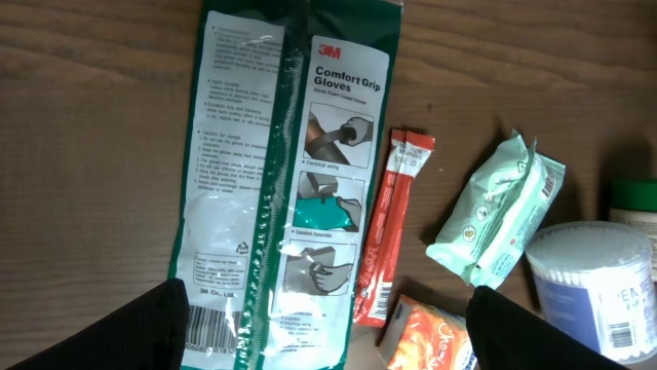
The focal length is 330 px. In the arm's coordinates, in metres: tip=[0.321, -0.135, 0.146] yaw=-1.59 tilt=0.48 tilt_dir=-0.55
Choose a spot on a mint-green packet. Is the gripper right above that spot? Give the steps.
Mint-green packet: pixel (514, 184)
Where the gripper would land: (279, 225)
Gap right in the picture ≈ 0.181 m
Gap up in the picture ≈ 0.027 m
Picture right, in the arm's axes = (cos(yaw), sin(yaw)) = (cos(-1.59), sin(-1.59)) = (-0.019, -1.000)
Picture up, in the arm's axes = (-sin(yaw), cos(yaw)) = (1.000, -0.019)
Move = gap right × picture right + gap up × picture up = 0.181 × (-0.019, -1.000) + 0.027 × (1.000, -0.019) = (0.024, -0.182) m
Goal = tip + move = (0.321, -0.135) + (0.024, -0.182) = (0.345, -0.317) m
Distance to move = √(0.024² + (-0.182)²) = 0.184 m
Lined up (within 0.02 m)? 0.184 ≥ 0.02, so no
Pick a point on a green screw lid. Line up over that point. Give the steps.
Green screw lid: pixel (632, 191)
Where the gripper would land: (279, 225)
Gap right in the picture ≈ 0.299 m
Gap up in the picture ≈ 0.021 m
Picture right, in the arm's axes = (cos(yaw), sin(yaw)) = (cos(-1.59), sin(-1.59)) = (-0.019, -1.000)
Picture up, in the arm's axes = (-sin(yaw), cos(yaw)) = (1.000, -0.019)
Move = gap right × picture right + gap up × picture up = 0.299 × (-0.019, -1.000) + 0.021 × (1.000, -0.019) = (0.015, -0.299) m
Goal = tip + move = (0.321, -0.135) + (0.015, -0.299) = (0.336, -0.434) m
Distance to move = √(0.015² + (-0.299)²) = 0.299 m
Lined up before the move (within 0.02 m)? 0.299 ≥ 0.02, so no
